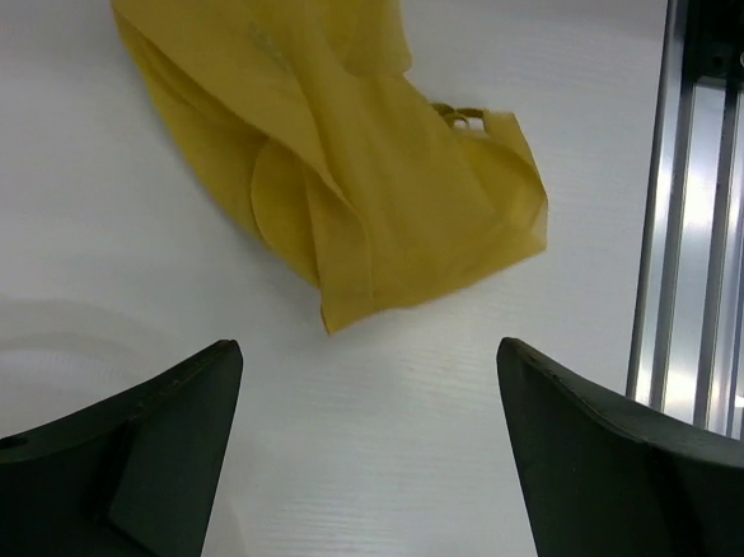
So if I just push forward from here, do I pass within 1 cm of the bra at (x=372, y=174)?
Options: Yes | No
No
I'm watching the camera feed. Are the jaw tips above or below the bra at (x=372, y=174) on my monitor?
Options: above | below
below
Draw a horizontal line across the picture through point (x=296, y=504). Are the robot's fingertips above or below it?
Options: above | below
above
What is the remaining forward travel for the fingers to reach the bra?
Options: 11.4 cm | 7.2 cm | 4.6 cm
11.4 cm
